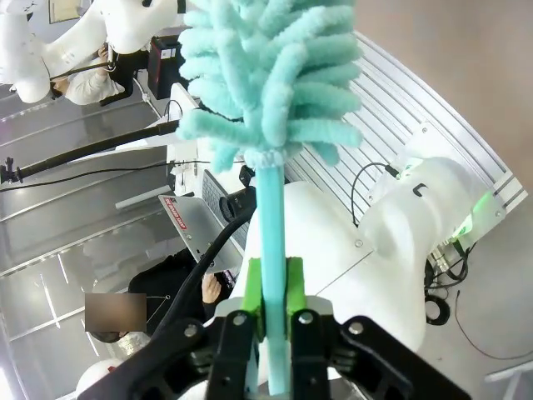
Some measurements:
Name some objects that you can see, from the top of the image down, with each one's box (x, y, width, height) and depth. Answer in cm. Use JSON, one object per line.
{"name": "black box", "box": [147, 35, 41, 65], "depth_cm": 197.9}
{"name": "silver laptop", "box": [159, 195, 83, 81], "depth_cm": 108.2}

